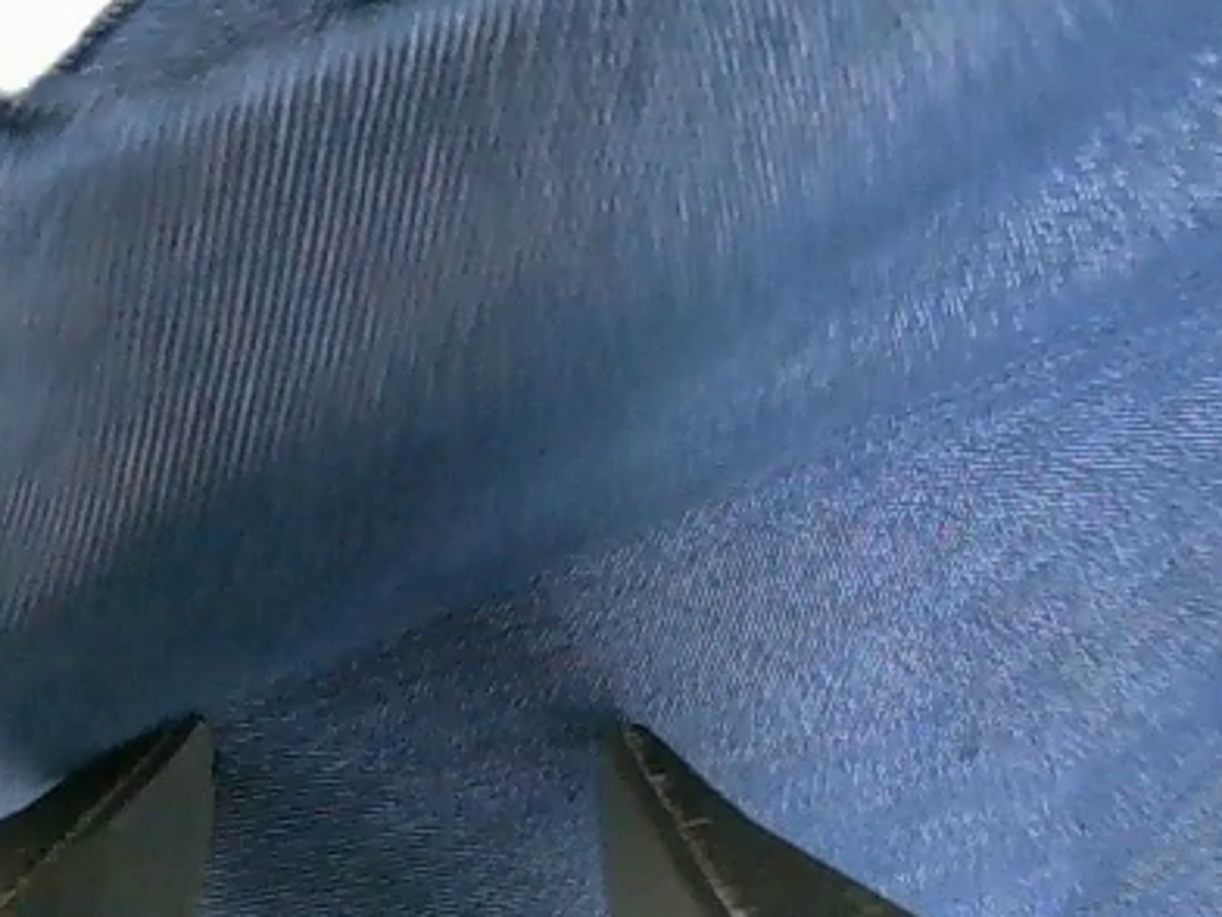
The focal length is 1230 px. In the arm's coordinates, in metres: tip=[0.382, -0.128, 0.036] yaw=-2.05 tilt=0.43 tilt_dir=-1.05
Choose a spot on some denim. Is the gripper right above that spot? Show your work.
Denim: pixel (833, 316)
Spot straight below the gripper: (389, 726)
Offset right in the image ≈ 0.050 m
Offset up in the image ≈ 0.050 m
Image right, in the arm's axes = (cos(yaw), sin(yaw)) = (cos(-2.05), sin(-2.05)) = (-0.461, -0.887)
Image up, in the arm's axes = (-sin(yaw), cos(yaw)) = (0.887, -0.461)
Move = offset right × image right + offset up × image up = 0.050 × (-0.461, -0.887) + 0.050 × (0.887, -0.461) = (0.021, -0.067) m
Target = tip + move = (0.382, -0.128) + (0.021, -0.067) = (0.403, -0.195) m
Length of the move = √(0.021² + (-0.067)²) = 0.070 m
Lined up (within 0.02 m)? 0.070 ≥ 0.02, so no
